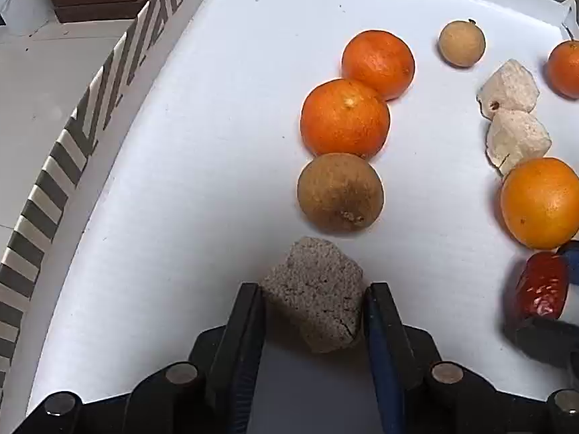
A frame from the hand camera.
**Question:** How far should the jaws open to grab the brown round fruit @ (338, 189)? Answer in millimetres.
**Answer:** about 27 mm

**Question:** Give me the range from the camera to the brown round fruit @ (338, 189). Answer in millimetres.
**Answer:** about 126 mm

